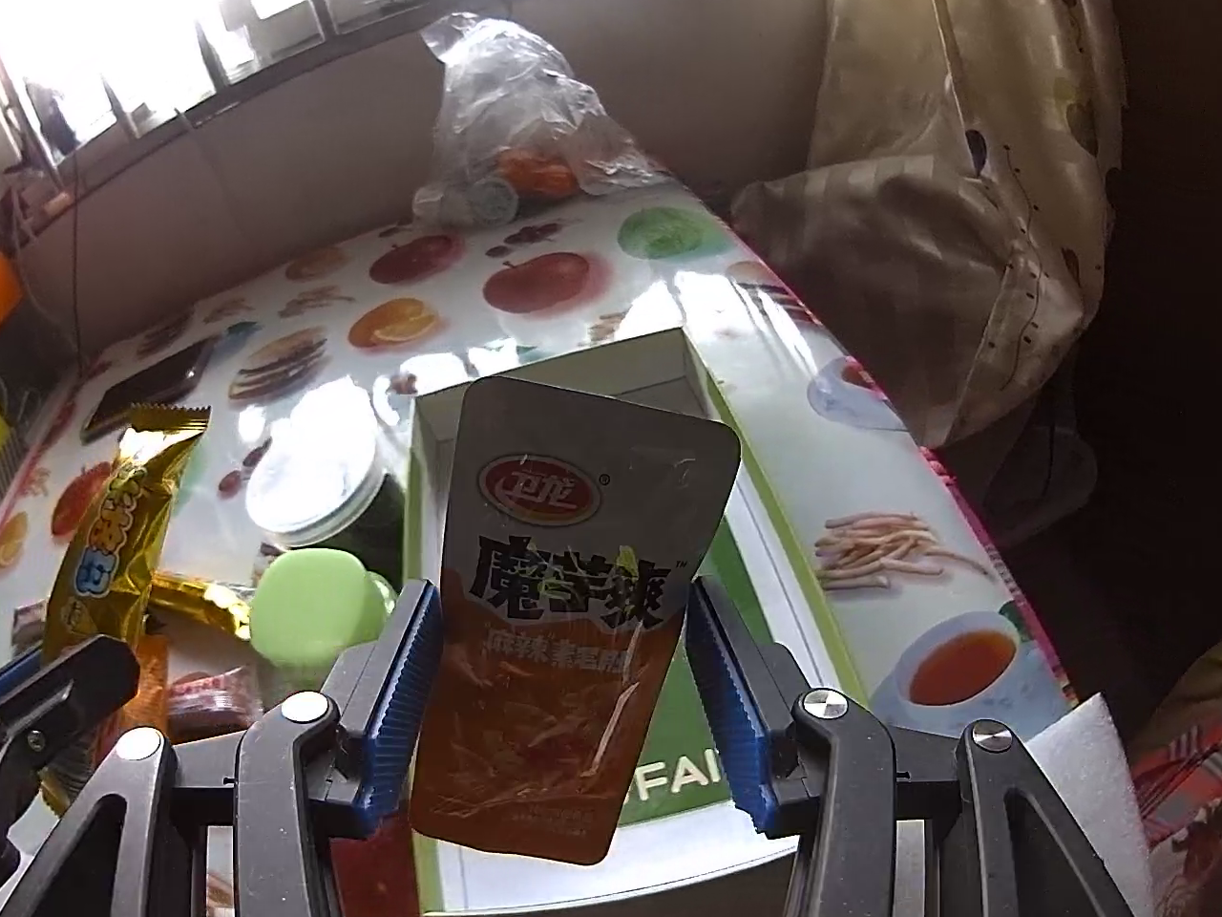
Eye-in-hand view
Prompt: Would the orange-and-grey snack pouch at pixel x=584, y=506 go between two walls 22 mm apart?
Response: No.

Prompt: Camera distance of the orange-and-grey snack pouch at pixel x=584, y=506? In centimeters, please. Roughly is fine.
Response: 11 cm or so.

